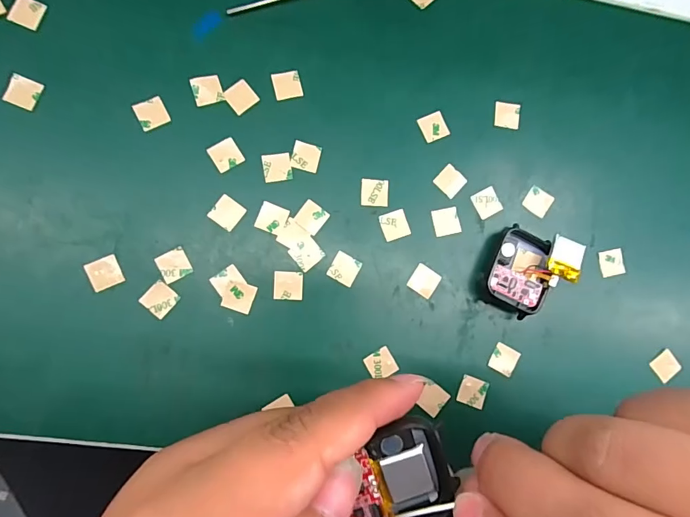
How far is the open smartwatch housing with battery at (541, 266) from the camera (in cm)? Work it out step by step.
Opposite edges: (546, 240), (518, 320)
Actual size ≈ 4.8 cm
Size in the image = √((546 − 518)² + (320 − 240)²) = 85 px
Focal length ≈ 420 px
Distance = focal length × actual size / size in the image = 420 × 4.8 / 85 = 23.7 cm
